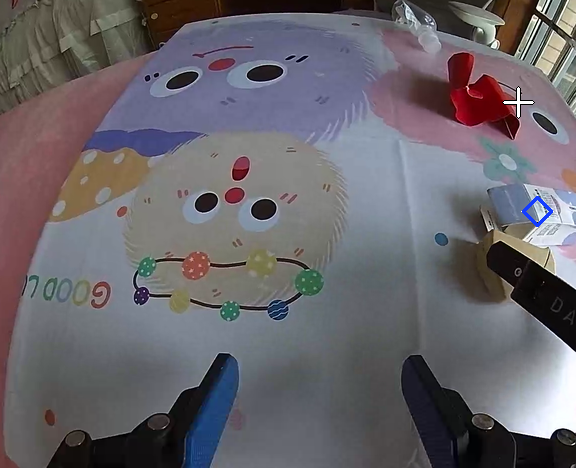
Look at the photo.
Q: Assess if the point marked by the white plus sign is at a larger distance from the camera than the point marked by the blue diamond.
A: yes
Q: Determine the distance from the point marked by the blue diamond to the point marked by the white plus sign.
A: approx. 258mm
